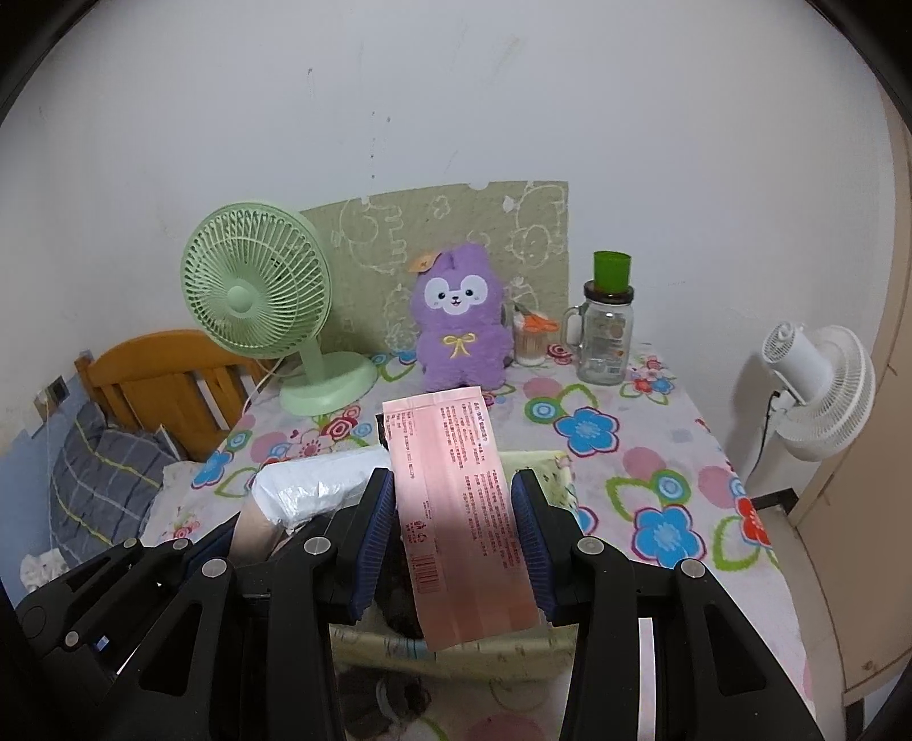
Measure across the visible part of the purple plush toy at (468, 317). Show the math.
True size: about 11.9 cm
Endpoints: (418, 324), (500, 313)
Size in the image = sqrt((500 - 418)^2 + (324 - 313)^2) = 83 px
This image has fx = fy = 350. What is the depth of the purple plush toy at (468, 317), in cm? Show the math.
Depth = focal length * true size / size in the image = 350 * 11.9 / 83 = 50.2 cm
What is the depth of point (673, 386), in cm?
45.7
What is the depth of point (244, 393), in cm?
71.4
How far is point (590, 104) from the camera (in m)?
0.371
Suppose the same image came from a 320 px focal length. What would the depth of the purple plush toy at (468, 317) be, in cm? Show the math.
Depth = focal length * true size / size in the image = 320 * 11.9 / 83 = 45.9 cm
